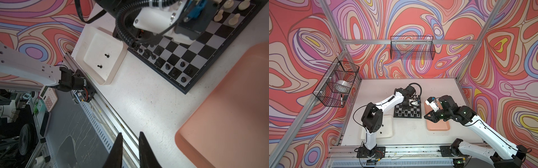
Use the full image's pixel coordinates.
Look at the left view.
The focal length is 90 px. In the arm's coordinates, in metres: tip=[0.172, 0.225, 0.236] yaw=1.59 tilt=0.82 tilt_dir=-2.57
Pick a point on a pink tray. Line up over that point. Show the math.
Pink tray: at (233, 108)
Going straight down, the gripper lands at: (164, 115)
Gap right in the picture ~ 0.150 m
Gap up in the picture ~ 0.021 m
Picture right, in the arm's axes = (cos(yaw), sin(yaw)) = (cos(1.59), sin(1.59)) = (-0.019, 1.000)
Picture up, in the arm's axes = (-sin(yaw), cos(yaw)) = (-1.000, -0.019)
Move = gap right * picture right + gap up * picture up = 0.150 * (-0.019, 1.000) + 0.021 * (-1.000, -0.019) = (-0.024, 0.150) m
Target = tip + move = (0.172, 0.225) + (-0.024, 0.150) = (0.148, 0.375) m
Length of the move = sqrt((-0.024)**2 + 0.150**2) = 0.152 m
Lined up before moving (within 0.02 m)? 0.152 >= 0.02, so no
